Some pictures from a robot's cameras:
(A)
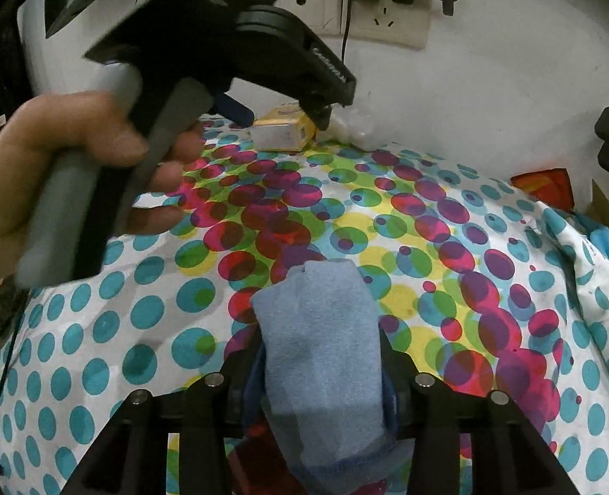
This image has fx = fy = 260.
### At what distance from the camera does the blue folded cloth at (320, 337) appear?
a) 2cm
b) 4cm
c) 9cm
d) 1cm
c)

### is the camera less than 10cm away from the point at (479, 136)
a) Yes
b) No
b)

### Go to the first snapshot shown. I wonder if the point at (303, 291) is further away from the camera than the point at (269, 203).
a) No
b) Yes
a)

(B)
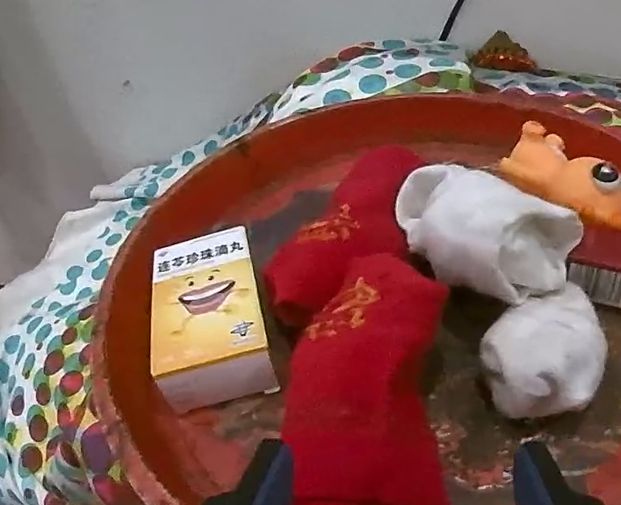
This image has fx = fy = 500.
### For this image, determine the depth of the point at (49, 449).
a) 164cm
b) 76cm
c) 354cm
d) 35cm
d)

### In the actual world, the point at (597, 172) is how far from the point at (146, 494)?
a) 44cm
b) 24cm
b)

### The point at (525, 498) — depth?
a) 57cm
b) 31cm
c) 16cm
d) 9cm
d)

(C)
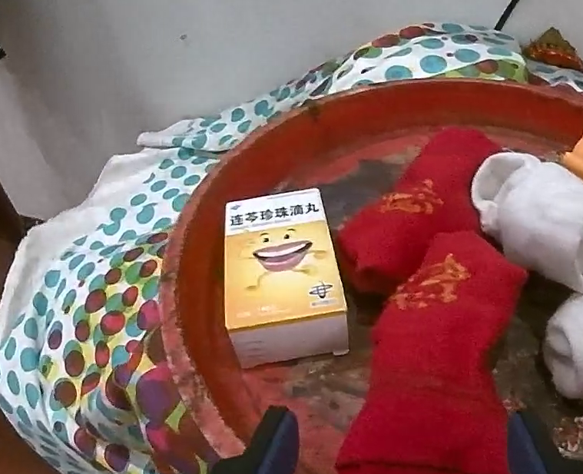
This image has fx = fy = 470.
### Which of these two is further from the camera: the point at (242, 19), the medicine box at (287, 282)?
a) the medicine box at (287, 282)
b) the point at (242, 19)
b)

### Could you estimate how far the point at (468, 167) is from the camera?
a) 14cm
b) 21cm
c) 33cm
b)

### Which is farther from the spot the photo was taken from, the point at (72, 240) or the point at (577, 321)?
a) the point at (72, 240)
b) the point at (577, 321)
a)

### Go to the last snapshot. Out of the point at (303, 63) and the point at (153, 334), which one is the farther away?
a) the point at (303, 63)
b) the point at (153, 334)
a)

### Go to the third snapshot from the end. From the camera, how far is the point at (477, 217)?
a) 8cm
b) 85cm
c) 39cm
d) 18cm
d)

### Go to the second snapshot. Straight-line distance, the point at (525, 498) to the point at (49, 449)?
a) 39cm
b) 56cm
a)

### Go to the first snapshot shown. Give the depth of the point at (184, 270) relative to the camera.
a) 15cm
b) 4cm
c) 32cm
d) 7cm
a)

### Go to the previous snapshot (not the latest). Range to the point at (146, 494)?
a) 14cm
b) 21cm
a)

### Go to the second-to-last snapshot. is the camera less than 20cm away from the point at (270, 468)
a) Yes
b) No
a)

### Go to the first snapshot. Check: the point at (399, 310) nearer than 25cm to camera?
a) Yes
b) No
a)

